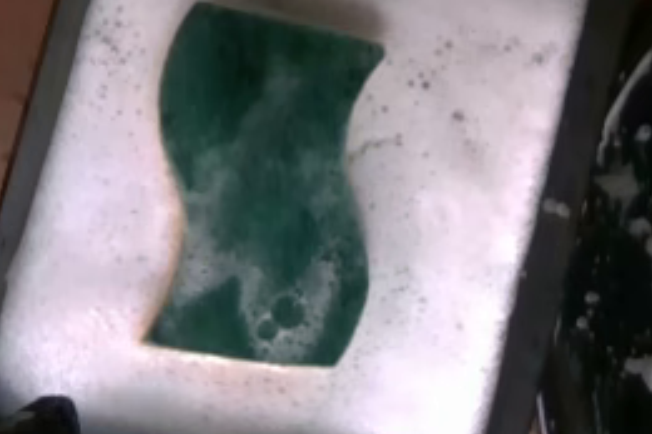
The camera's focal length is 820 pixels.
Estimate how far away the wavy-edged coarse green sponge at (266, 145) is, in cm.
27.8
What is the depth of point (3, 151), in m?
0.279
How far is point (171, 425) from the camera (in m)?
0.282
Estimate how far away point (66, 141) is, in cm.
27.1
